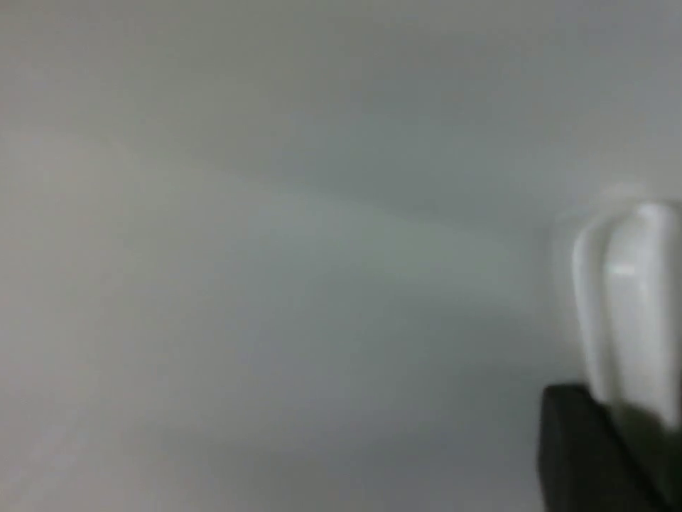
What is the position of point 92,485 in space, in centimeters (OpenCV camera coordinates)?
(-5.2, 4.8, 14.1)

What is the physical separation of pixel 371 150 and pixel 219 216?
0.029m

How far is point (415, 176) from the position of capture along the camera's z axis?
0.342 feet

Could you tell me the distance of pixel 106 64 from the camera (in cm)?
10.5

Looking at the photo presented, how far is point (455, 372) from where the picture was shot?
0.385 ft

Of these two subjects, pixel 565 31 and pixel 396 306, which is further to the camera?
pixel 396 306

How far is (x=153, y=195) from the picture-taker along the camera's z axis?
11.3 cm

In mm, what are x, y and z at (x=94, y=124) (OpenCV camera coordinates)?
(-40, -21, 109)

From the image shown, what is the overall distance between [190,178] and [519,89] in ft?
0.182

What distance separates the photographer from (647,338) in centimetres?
10.5

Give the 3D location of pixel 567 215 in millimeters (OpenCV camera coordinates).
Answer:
(37, -7, 102)

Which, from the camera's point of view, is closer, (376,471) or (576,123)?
(576,123)

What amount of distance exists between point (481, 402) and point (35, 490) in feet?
0.319

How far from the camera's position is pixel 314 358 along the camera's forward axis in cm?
12.1

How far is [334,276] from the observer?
0.114m

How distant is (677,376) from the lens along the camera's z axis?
10.6 cm

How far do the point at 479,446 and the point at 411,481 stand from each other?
0.016m

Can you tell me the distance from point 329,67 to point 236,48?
0.047 feet

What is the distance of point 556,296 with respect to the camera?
0.108m

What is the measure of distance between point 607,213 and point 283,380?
6.6cm
